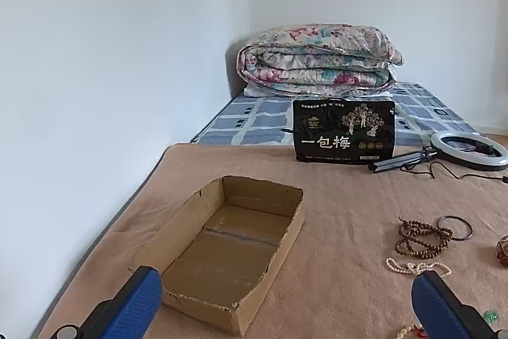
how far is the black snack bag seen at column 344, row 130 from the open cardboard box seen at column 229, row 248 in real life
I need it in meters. 0.384m
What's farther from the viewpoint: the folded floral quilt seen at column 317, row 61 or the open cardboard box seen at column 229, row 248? The folded floral quilt
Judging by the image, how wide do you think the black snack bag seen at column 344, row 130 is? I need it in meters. 0.152m
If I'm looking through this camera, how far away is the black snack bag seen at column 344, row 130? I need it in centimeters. 67.9cm
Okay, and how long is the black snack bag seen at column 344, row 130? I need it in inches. 9.4in
